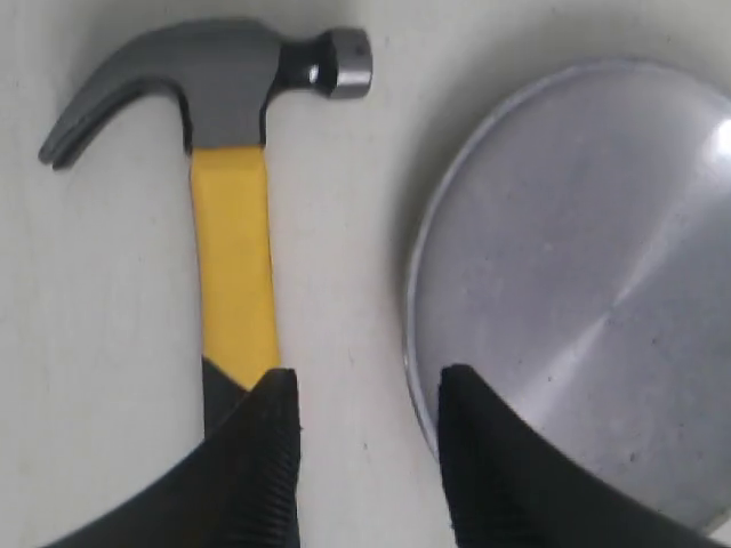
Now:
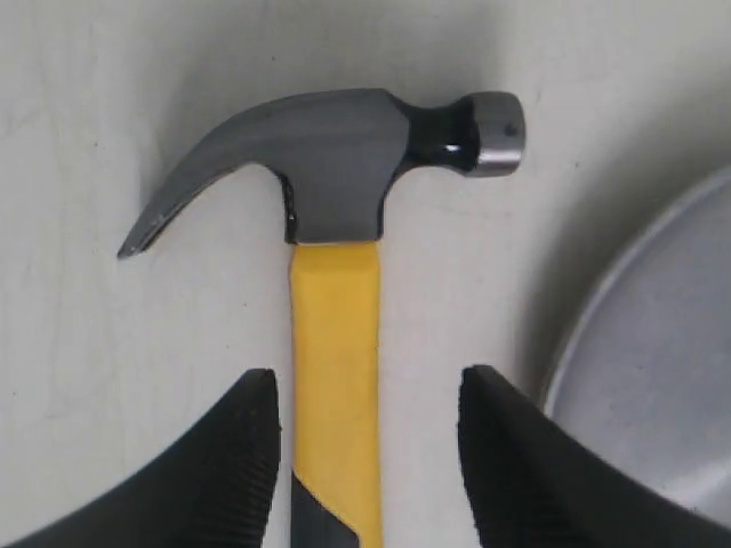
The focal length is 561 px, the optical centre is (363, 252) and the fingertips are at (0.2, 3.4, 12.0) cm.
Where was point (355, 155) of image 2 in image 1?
[237, 71]
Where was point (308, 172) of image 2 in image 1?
[199, 83]
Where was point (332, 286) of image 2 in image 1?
[226, 181]
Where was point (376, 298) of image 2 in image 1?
[265, 194]
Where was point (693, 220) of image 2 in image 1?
[508, 128]
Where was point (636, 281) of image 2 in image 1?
[472, 178]
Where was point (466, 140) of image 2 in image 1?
[326, 65]
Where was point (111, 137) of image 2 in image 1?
[30, 78]
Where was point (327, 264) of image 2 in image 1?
[221, 163]
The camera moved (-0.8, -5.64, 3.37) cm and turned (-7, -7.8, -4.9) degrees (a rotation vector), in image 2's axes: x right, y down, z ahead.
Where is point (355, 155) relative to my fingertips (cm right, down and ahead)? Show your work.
In image 1: (237, 71)
Lens distortion: small
Without the rotation = (237, 71) rotated by (7, 7.8, 4.9) degrees = (330, -11)
Parallax in y = -11 - 155 = -166 px
Pixels from centre = -11 - 252 = -263 px
Depth = (focal length × move down - pixels from centre × move ahead) / parallax = (561 × (-5.64) - (-263) × 3.37) / (-166) = (-3164.04 - (-886.31)) / (-166) = -2277.73 / (-166) = 13.7 cm
Right of the camera = (x - centre x) × depth / focal length = (355 - 363) × 13.7 / 561 = -0.2 cm
Down from the camera = (y - centre y) × depth / focal length = (155 - 252) × 13.7 / 561 = -2.4 cm
From the fingertips = (right, down, depth) - fingertips = (-0.2, -2.4, 13.7) - (0.2, 3.4, 12.0) = (-0.4, -5.8, 1.7) cm
If I closed now, would that point be between the fingertips? no
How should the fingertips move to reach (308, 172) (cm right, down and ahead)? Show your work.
In image 1: (199, 83)
Lens distortion: small
Without the rotation = (199, 83) rotated by (7, 7.8, 4.9) degrees = (292, 0)
Parallax in y = 0 - 172 = -172 px
Pixels from centre = 0 - 252 = -252 px
Depth = (focal length × move down - pixels from centre × move ahead) / parallax = (561 × (-5.64) - (-252) × 3.37) / (-172) = (-3164.04 - (-849.24)) / (-172) = -2314.8 / (-172) = 13.5 cm
Right of the camera = (x - centre x) × depth / focal length = (308 - 363) × 13.5 / 561 = -1.3 cm
Down from the camera = (y - centre y) × depth / focal length = (172 - 252) × 13.5 / 561 = -1.9 cm
From the fingertips = (right, down, depth) - fingertips = (-1.3, -1.9, 13.5) - (0.2, 3.4, 12.0) = (-1.5, -5.3, 1.5) cm
If I closed now, would that point be between the fingertips? no
